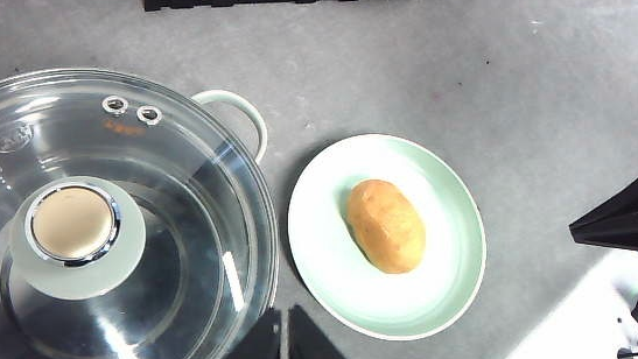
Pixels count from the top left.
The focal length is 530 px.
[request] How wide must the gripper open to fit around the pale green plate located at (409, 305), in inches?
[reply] 8.2 inches, roughly.
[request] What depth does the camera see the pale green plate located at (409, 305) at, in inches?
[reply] Roughly 20.4 inches from the viewpoint.
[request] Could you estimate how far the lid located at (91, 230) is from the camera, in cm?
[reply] About 27.8 centimetres from the camera.
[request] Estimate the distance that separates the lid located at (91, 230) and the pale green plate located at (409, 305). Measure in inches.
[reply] About 13.4 inches apart.
